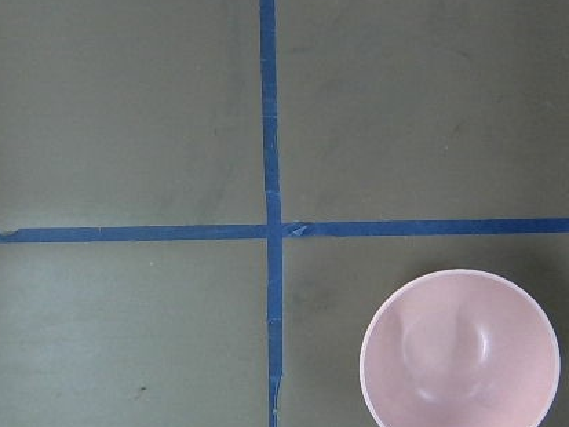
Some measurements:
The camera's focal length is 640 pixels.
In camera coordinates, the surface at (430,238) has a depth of 42 cm.
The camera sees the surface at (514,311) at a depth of 39 cm.
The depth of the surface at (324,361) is 43 cm.
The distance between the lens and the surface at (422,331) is 43 cm.
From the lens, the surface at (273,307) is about 43 cm away.
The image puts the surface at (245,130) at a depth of 42 cm.
